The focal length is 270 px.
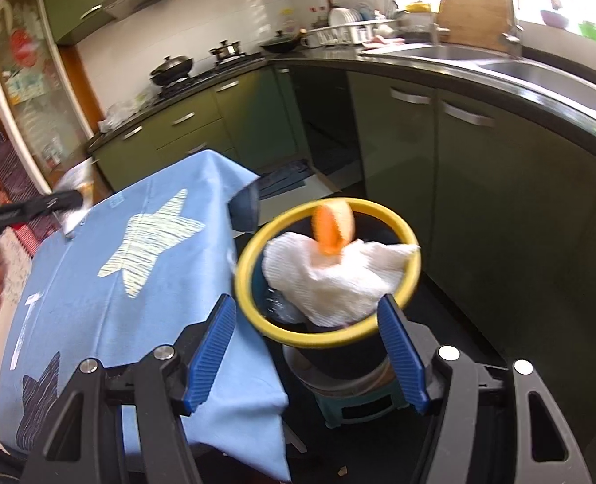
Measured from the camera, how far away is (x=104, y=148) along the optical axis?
1313mm

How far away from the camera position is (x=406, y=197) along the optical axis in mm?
826

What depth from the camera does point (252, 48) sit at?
1.683 m

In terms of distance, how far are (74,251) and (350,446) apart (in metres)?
0.902

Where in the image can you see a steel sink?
[544, 74]

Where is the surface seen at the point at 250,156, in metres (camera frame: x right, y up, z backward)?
(-0.318, 0.565, -1.727)

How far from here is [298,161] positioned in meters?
1.864

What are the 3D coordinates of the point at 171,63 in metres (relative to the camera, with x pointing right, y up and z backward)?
(-0.820, 1.127, -1.326)

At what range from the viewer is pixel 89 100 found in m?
1.359

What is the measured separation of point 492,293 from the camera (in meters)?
0.580

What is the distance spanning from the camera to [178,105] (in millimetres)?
1362

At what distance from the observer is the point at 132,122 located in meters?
1.307

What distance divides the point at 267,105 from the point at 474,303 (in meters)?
1.542

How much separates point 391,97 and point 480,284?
1.862 feet

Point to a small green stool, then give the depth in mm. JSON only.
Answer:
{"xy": [353, 411], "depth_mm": 617}

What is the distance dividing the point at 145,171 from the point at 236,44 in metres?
1.037

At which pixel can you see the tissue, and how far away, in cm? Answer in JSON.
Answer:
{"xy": [335, 278], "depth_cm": 28.1}

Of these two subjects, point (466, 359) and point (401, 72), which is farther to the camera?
point (401, 72)

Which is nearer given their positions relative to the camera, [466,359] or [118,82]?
[466,359]
